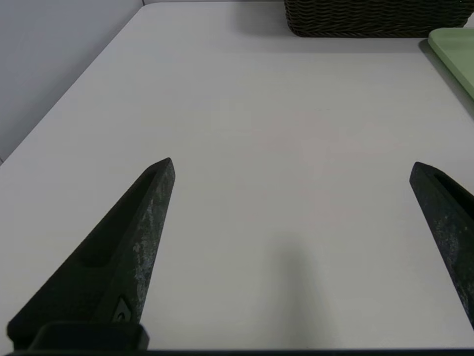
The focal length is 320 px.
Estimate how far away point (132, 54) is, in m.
0.411
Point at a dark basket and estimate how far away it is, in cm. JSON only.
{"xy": [318, 18], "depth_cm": 41.3}
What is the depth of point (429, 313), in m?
0.172
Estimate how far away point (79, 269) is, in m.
0.072
